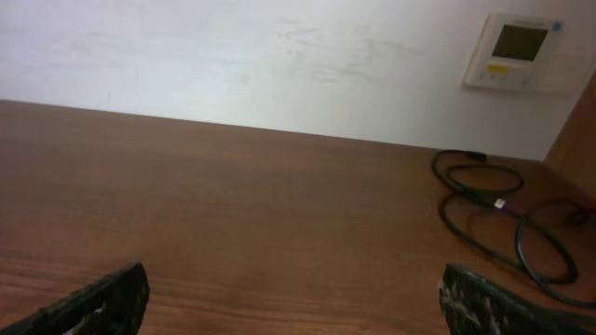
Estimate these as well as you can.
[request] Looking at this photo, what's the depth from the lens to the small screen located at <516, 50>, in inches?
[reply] 21 inches
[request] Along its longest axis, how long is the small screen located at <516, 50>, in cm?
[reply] 8 centimeters
